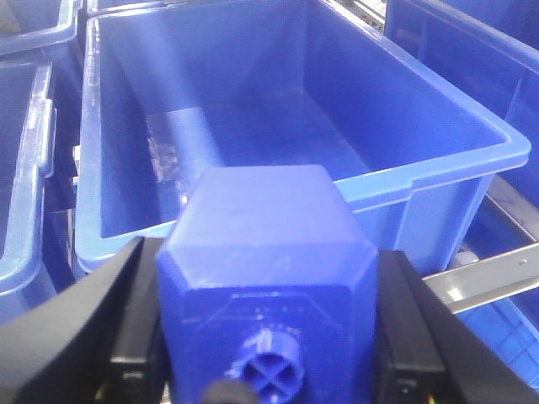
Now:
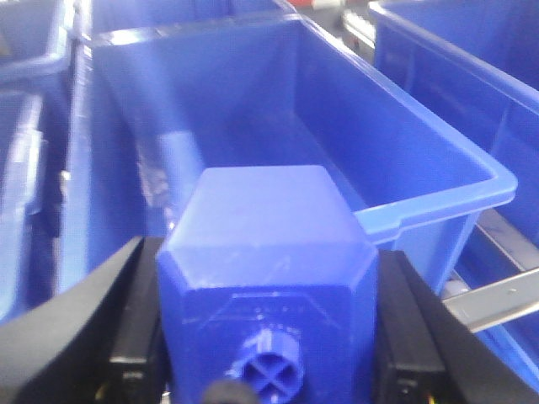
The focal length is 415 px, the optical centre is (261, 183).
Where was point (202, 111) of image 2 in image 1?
[211, 86]
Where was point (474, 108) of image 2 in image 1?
[487, 78]
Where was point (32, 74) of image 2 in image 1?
[42, 44]
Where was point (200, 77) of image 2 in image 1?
[209, 50]
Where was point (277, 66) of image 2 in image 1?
[286, 39]
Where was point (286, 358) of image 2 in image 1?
moved
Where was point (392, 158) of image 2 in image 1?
[404, 128]
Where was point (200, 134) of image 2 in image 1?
[208, 109]
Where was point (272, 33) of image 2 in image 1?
[281, 5]
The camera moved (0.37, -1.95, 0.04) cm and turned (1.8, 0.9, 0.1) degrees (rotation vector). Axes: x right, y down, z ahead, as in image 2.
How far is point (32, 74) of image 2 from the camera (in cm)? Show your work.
Match in image 1: (42, 44)
Lens distortion: small
Corrected for the turn = (42, 44) rotated by (-1.8, -0.9, -0.1) degrees = (36, 58)
Disparity in y = 58 - 74 = -16 px
Pixels from centre = 58 - 183 = -125 px
Depth = (focal length × move down - pixels from centre × move ahead) / disparity = (415 × (-1.95) - (-125) × 0.04) / (-16) = (-809.25 - (-5)) / (-16) = -804.25 / (-16) = 50.3 cm
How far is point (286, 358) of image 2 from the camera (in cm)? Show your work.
Match in image 1: it moved, so can't triangulate
Depth by eye ≈ 7.2 cm
